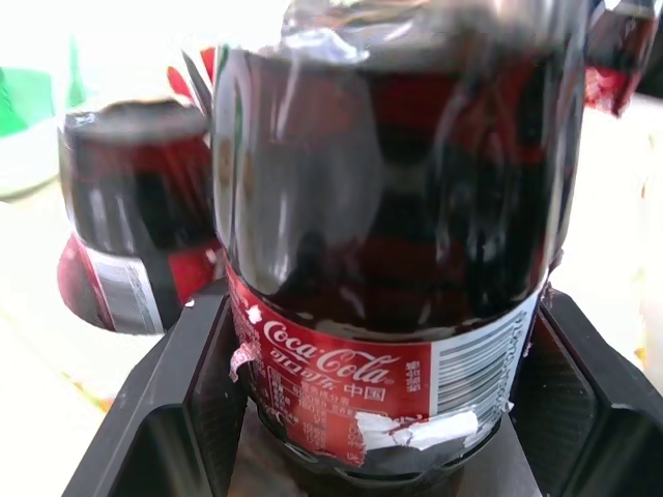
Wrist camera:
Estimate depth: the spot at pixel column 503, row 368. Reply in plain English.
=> The distance between the lens and the spot at pixel column 503, row 368 is 0.064 metres.
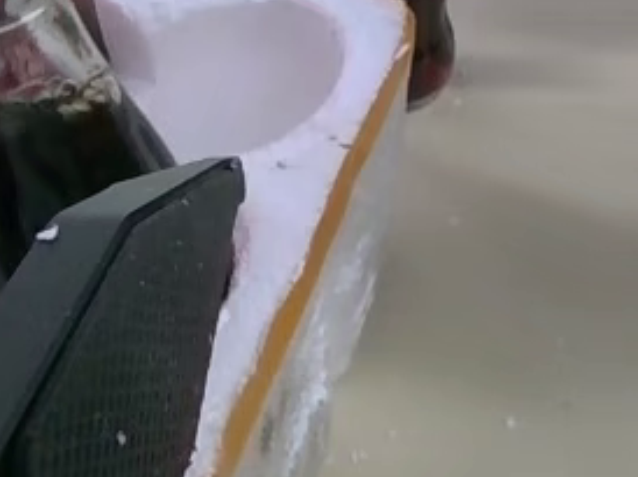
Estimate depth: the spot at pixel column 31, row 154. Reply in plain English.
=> The distance between the lens and the spot at pixel column 31, row 154 is 0.175 metres.
